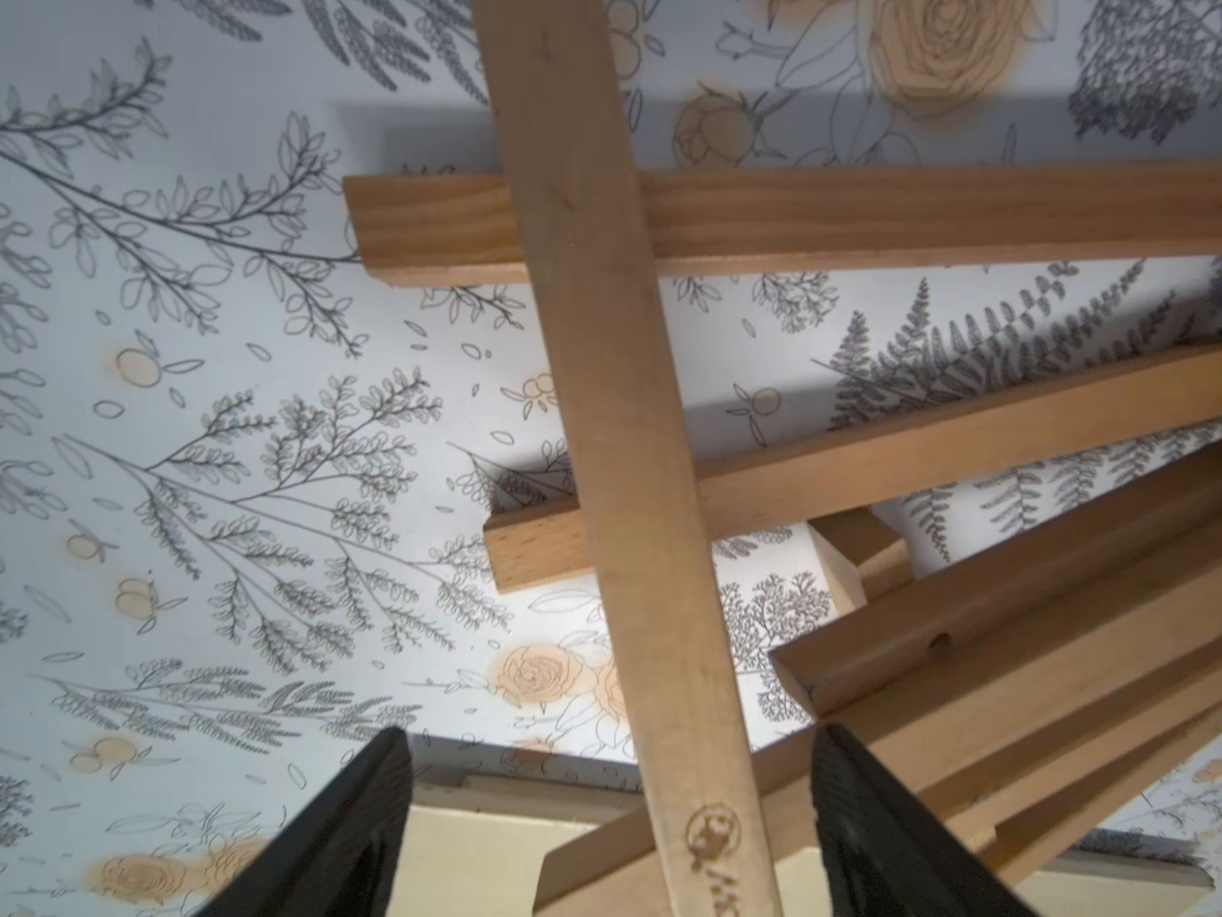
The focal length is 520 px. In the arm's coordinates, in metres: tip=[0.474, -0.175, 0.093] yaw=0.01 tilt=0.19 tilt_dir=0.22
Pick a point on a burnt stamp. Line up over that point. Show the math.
Burnt stamp: at (713, 835)
Where the gripper would land: (571, 566)
Gap right in the image ≈ 0.017 m
Gap up in the image ≈ -0.010 m
Image right, in the arm's axes = (cos(yaw), sin(yaw)) = (cos(0.01), sin(0.01)) = (1.000, 0.010)
Image up, in the arm's axes = (-sin(yaw), cos(yaw)) = (-0.010, 1.000)
Move = gap right * image right + gap up * image up = 0.017 * (1.000, 0.010) + (-0.010) * (-0.010, 1.000) = (0.017, -0.010) m
Goal = tip + move = (0.474, -0.175) + (0.017, -0.010) = (0.491, -0.185) m
Length of the move = sqrt(0.017^2 + (-0.010)^2) = 0.01972 m
Lined up to begin with (within 0.02 m)? 0.01972 < 0.02, so yes
